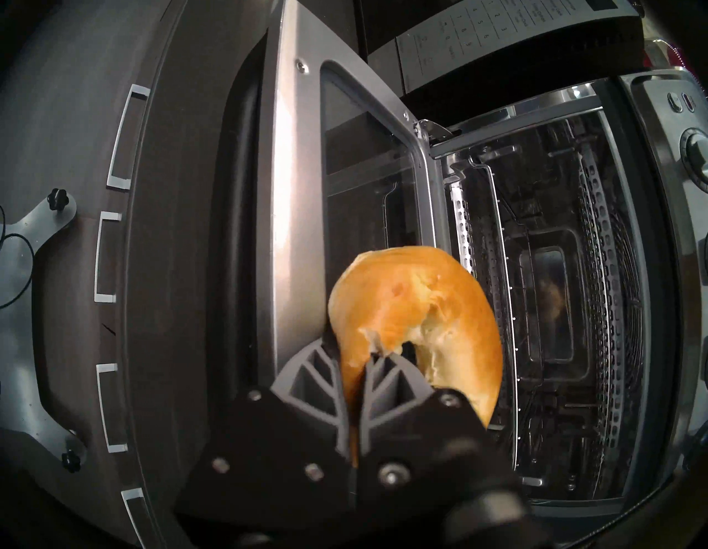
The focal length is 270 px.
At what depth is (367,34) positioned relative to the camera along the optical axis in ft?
0.970

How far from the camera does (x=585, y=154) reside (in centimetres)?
22.8

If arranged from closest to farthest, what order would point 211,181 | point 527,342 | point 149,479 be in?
point 149,479 → point 211,181 → point 527,342

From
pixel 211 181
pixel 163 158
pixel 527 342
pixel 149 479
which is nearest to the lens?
pixel 149 479

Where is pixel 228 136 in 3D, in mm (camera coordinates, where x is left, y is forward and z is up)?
(67, 140, 73)

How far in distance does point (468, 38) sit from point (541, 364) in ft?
1.597

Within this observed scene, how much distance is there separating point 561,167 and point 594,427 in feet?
1.157

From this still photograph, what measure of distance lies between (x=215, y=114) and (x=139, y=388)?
0.560ft

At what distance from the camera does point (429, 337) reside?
0.113 m

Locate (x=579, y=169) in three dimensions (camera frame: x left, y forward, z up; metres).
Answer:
(-0.257, 0.261, 0.111)

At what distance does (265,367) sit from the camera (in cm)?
9.6

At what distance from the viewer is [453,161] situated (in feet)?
0.868

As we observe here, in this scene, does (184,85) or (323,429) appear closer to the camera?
(323,429)

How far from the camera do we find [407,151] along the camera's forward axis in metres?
0.238

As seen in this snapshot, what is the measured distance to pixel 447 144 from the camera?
0.250 m

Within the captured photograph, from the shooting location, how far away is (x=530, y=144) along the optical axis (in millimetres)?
230

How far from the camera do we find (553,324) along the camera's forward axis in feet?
1.387

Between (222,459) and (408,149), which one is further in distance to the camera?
(408,149)

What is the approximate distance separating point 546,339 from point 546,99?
394 millimetres

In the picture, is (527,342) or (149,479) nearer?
(149,479)

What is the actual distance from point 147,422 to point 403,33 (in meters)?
0.399

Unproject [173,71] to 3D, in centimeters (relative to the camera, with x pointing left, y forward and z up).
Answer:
(11.3, 14.4, 12.6)

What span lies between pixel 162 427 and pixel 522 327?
523 millimetres
